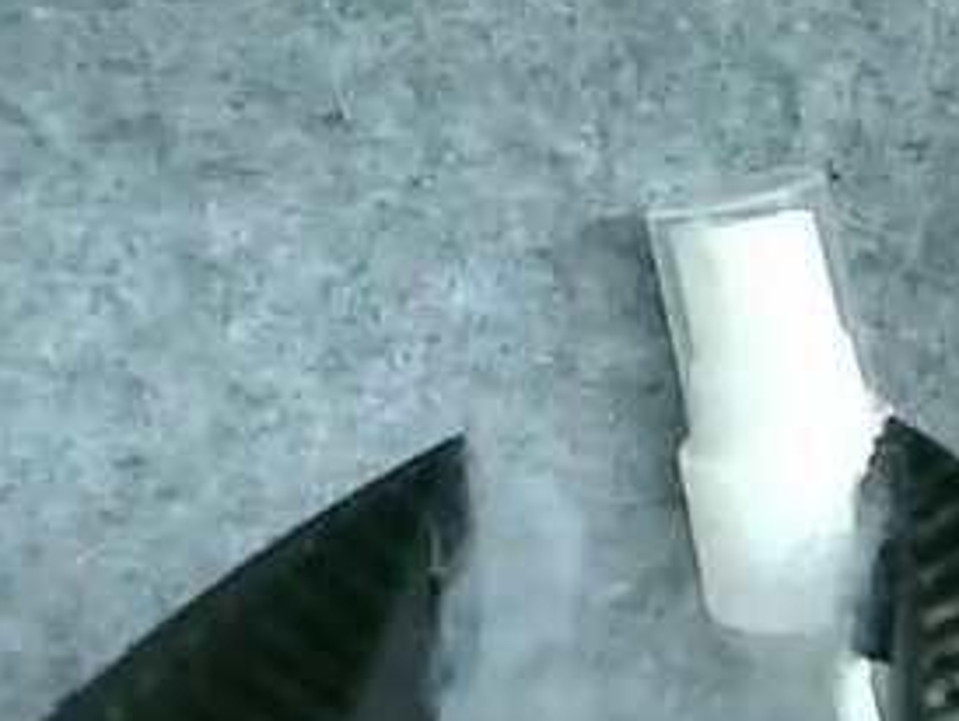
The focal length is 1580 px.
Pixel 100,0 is 0 mm above the tabletop.
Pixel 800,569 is 19 mm above the tabletop.
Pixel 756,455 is 17 mm above the tabletop.
